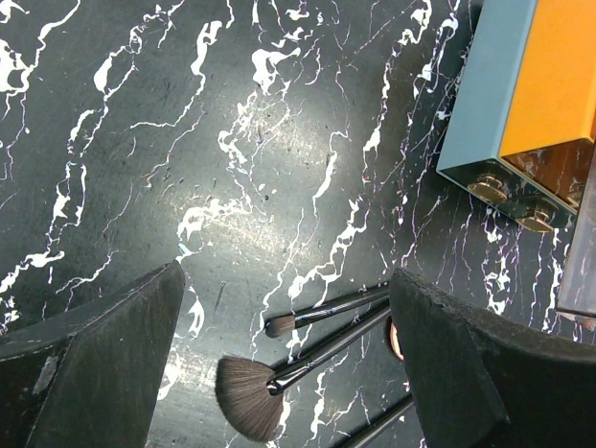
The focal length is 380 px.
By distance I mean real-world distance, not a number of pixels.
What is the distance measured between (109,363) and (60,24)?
0.275m

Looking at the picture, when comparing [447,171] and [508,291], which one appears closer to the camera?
[447,171]

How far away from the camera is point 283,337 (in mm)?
323

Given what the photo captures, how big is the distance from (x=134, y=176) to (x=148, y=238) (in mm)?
48

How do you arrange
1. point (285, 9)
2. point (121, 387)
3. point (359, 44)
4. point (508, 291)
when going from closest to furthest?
point (121, 387) → point (285, 9) → point (359, 44) → point (508, 291)

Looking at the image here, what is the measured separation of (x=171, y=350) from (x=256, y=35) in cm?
27.0

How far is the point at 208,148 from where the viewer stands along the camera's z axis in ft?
0.992

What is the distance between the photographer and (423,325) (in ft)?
0.361

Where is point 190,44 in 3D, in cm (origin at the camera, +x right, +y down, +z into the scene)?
(-8.7, -14.5, 30.0)

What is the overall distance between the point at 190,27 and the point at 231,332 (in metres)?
0.249

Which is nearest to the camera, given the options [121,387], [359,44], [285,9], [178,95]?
[121,387]

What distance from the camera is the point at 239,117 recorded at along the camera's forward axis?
0.315 m

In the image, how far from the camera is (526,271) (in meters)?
0.462

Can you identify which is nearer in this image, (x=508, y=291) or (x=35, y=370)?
(x=35, y=370)

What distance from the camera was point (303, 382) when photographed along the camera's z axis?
329 millimetres

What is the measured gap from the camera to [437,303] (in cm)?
10.1

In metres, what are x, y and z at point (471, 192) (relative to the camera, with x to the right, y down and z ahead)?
(0.189, -0.034, 0.412)

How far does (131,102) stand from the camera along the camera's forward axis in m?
0.279

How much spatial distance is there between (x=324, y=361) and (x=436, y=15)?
0.385 meters

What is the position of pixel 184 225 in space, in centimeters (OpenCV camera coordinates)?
(-8.9, 0.2, 29.2)

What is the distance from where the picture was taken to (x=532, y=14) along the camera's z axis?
36.9 centimetres

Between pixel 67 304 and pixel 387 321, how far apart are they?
27.7 centimetres

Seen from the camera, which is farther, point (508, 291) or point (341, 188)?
point (508, 291)
